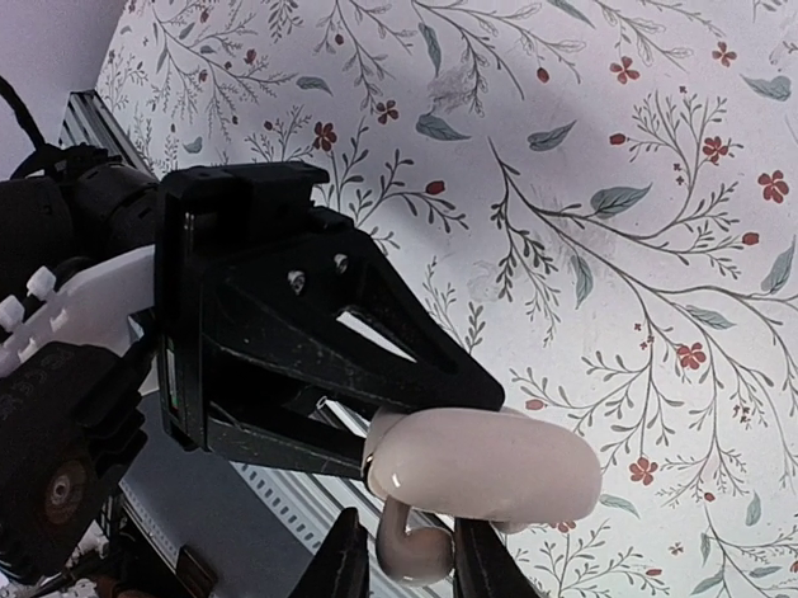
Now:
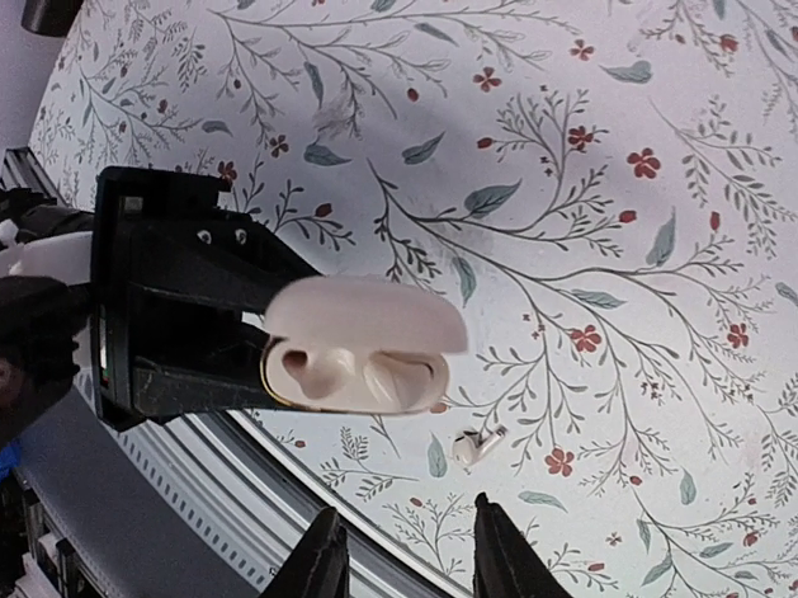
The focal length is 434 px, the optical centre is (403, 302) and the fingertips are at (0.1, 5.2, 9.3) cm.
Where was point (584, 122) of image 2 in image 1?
[720, 133]
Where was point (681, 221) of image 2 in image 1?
out of view
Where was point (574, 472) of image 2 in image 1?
[654, 482]
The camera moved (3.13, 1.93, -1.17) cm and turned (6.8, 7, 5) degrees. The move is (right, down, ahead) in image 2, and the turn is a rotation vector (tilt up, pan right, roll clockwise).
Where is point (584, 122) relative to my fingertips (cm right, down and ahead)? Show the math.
Match in image 1: (720, 133)
Lens distortion: too large to triangulate
Depth ≈ 19.6 cm
Right of the camera ≈ 9.2 cm
Down from the camera ≈ -9.2 cm
From the fingertips = (right, down, depth) − fingertips = (9.2, -9.2, 19.6) − (0.1, 5.2, 9.3) = (9.1, -14.4, 10.3) cm
Between the fingers? no
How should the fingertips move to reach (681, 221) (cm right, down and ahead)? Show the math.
Match in image 1: out of view, so can't triangulate
Depth ≈ 18.7 cm
Right of the camera ≈ 14.2 cm
Down from the camera ≈ -4.1 cm
From the fingertips = (right, down, depth) − fingertips = (14.2, -4.1, 18.7) − (0.1, 5.2, 9.3) = (14.1, -9.3, 9.4) cm
Between the fingers? no
